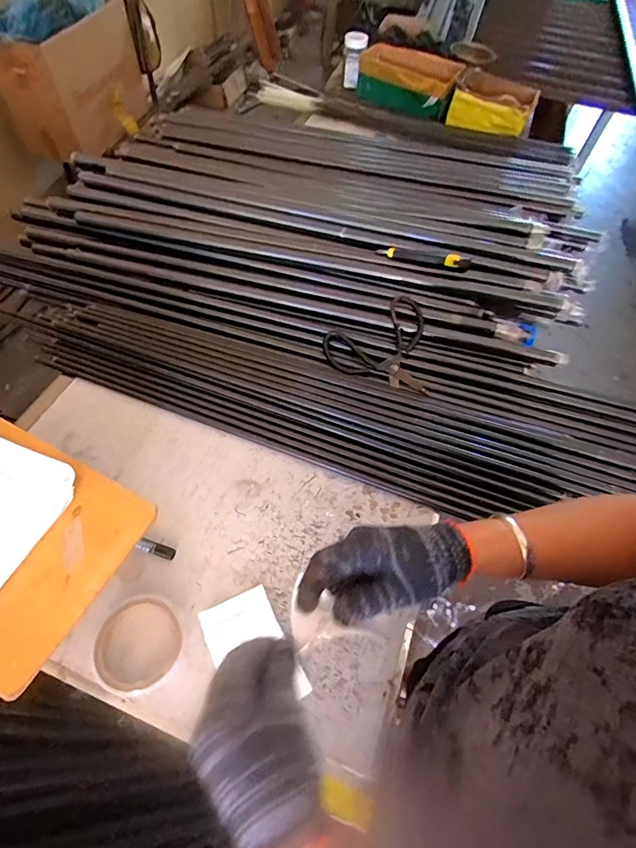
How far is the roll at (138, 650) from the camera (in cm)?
46.0
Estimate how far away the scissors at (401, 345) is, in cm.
68.5
